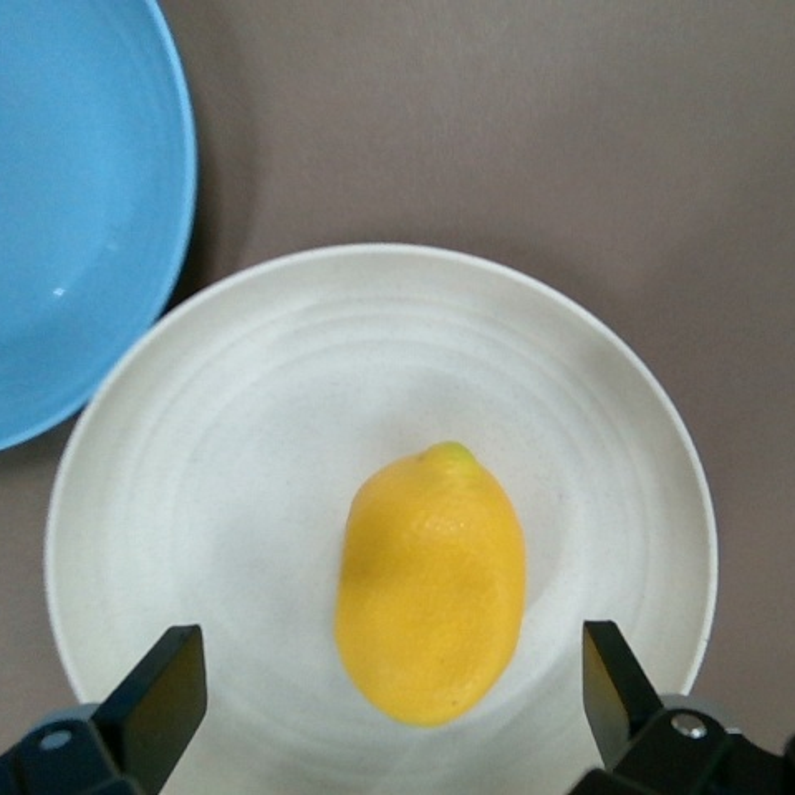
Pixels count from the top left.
Side of the beige-pink plate near (236, 431) the gripper is on (as seen in the image): right
In image coordinates, the blue plate near (19, 217) lies on the following side of the gripper: left.
Looking at the image, the blue plate near (19, 217) is positioned relative to the beige-pink plate near (236, 431) in this vertical direction: up.
In image terms, the vertical direction the beige-pink plate near (236, 431) must move to reach the lemon is down.
In the photo, the lemon appears, relative to the blue plate near (19, 217), more to the right.
